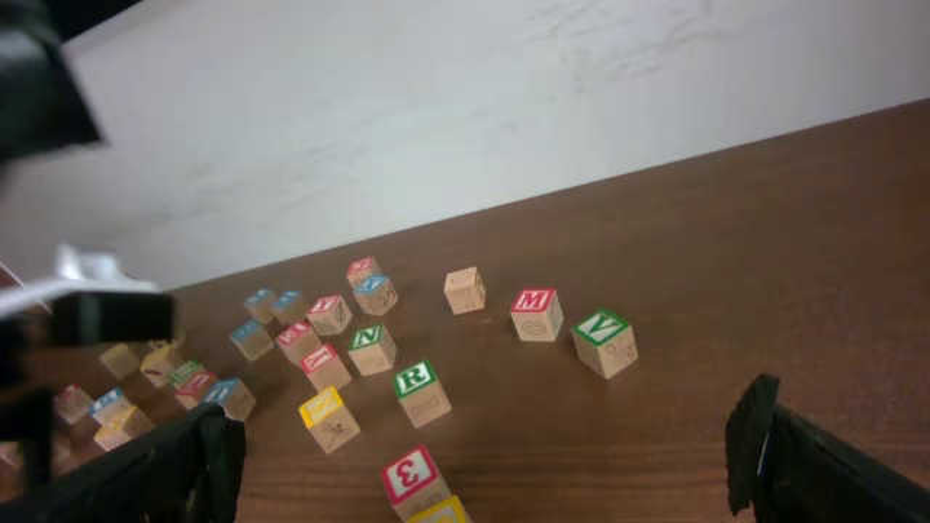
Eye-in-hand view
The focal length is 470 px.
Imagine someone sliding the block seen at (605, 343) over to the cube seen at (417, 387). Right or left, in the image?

Left

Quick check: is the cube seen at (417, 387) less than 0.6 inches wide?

Nope

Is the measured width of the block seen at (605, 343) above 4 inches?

Nope

